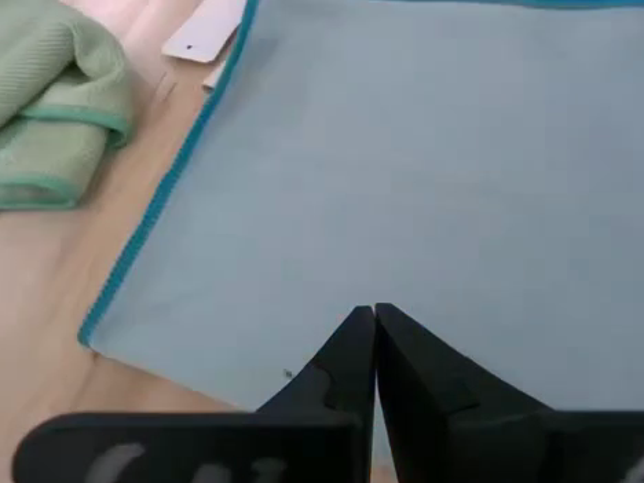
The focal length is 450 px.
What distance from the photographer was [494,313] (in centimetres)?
14.4

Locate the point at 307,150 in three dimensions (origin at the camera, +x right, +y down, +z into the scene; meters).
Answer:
(-0.006, -0.039, 0.192)

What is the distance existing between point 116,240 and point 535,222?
171 mm

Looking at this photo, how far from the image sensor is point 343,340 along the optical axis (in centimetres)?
8.2

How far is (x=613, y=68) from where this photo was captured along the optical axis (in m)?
0.17

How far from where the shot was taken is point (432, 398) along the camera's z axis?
2.41 inches

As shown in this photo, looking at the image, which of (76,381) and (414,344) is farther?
(76,381)

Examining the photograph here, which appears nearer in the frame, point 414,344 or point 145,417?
point 145,417

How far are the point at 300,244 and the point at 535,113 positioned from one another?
0.10 metres

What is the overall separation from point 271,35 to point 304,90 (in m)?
0.05

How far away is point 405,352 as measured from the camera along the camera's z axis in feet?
0.25

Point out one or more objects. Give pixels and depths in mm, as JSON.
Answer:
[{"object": "white tag", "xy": [204, 29], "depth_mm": 246}]

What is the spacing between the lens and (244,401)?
152 mm

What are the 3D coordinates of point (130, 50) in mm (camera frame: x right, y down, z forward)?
(-109, -109, 256)

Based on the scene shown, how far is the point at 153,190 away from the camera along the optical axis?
0.671ft

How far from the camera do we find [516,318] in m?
0.14

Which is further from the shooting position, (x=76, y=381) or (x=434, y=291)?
(x=76, y=381)

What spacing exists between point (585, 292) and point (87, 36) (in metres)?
0.25
